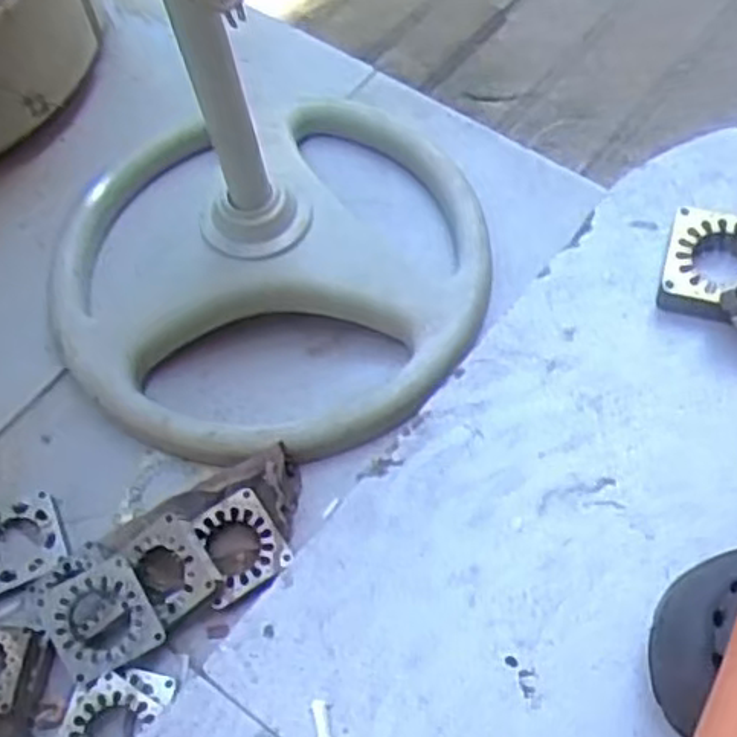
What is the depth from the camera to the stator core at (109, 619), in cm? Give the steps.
Edge pixels: (53, 646), (146, 596)
True span parallel to the image plane ≈ 8.1 cm
Span in pixels = sqrt((146 - 53)^2 + (646 - 596)^2) = 106 px
Focal length ≈ 920 px
Depth = focal length * true span / span in pixels = 920 * 8.1 / 106 = 70.3 cm
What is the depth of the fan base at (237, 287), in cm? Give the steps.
Edge pixels: (49, 285), (491, 285)
True span parallel to the image plane ≈ 40.1 cm
Span in pixels = 491 - 49 = 442 px
Depth = focal length * true span / span in pixels = 920 * 40.1 / 442 = 83.5 cm
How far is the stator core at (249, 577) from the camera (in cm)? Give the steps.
Edge pixels: (212, 604), (290, 557)
True span parallel to the image plane ≈ 7.3 cm
Span in pixels = sqrt((290 - 212)^2 + (604 - 557)^2) = 91 px
Depth = focal length * true span / span in pixels = 920 * 7.3 / 91 = 73.8 cm
